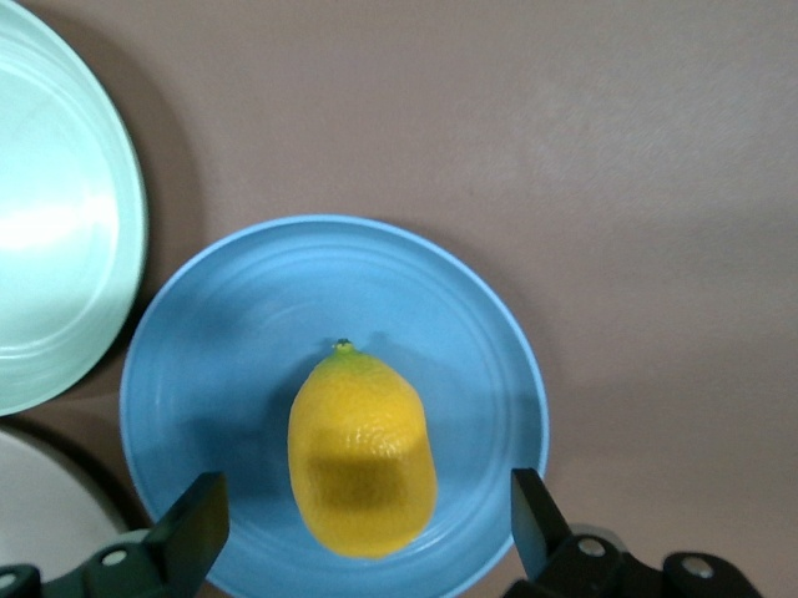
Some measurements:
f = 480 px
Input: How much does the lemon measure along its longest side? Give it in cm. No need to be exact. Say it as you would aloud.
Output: nine centimetres
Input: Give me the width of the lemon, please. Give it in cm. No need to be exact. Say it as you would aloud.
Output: six centimetres
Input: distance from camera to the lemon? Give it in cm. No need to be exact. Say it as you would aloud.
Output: eighteen centimetres
